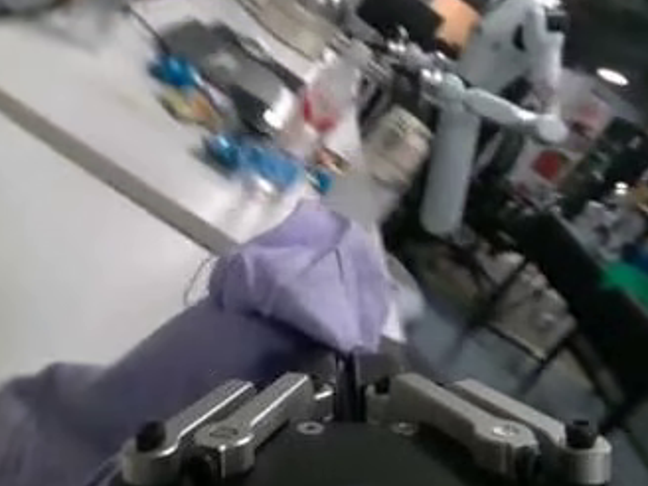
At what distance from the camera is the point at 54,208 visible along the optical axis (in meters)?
0.513

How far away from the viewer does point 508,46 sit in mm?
2147

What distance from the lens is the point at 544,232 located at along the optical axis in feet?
10.252

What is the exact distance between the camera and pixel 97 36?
880 millimetres

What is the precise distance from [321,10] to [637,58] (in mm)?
6153

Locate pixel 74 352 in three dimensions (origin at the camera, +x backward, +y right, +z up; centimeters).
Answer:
(-40.5, -15.6, -6.8)

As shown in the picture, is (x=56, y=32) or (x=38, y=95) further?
(x=56, y=32)

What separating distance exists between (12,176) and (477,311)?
312.0 centimetres

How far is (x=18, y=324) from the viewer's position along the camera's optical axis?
0.394 meters

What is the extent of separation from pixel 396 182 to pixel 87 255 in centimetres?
34.1

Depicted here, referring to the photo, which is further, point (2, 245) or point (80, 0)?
point (80, 0)

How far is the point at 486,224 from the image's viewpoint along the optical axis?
3.913 metres

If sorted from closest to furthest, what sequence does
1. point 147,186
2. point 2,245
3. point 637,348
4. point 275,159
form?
point 2,245 < point 147,186 < point 275,159 < point 637,348

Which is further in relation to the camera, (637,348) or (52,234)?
(637,348)

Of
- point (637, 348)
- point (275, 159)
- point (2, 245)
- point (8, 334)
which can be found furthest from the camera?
point (637, 348)

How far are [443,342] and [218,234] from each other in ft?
8.374

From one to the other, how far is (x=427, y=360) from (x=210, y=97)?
2084mm

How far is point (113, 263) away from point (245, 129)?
19.93 inches

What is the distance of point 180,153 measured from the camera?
30.89 inches

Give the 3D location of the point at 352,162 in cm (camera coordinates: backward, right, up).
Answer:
(-72.1, 3.1, 8.9)

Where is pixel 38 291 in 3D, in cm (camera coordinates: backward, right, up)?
(-42.8, -19.0, -3.2)

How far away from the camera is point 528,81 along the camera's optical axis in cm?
223.5

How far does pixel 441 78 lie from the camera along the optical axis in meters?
2.008
